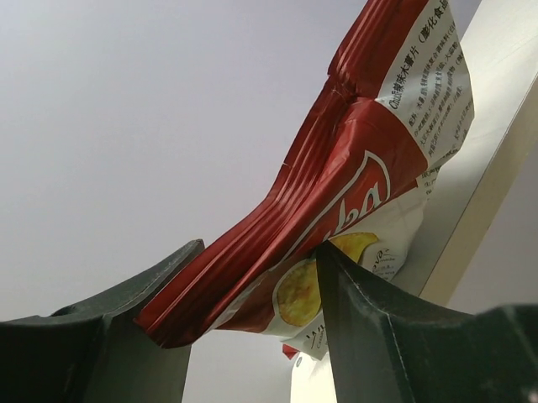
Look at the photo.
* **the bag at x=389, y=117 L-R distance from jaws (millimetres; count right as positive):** 48
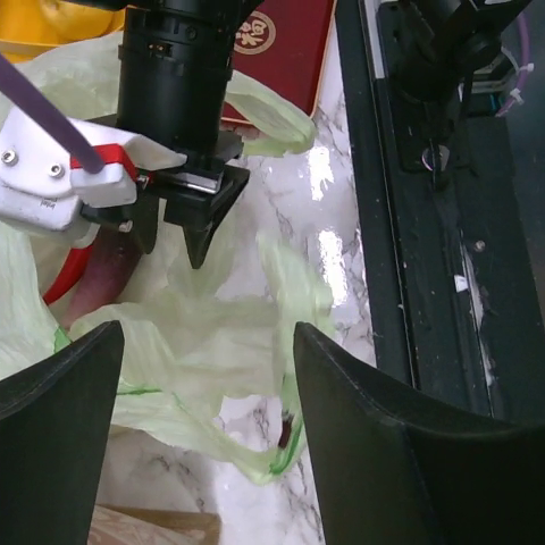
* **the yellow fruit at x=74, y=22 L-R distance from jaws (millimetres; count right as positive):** -144
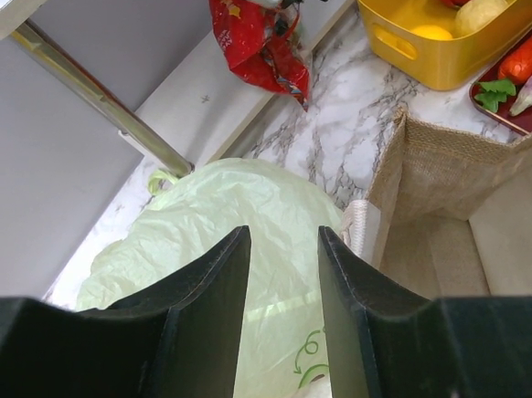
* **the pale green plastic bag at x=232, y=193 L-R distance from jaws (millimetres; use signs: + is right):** -63
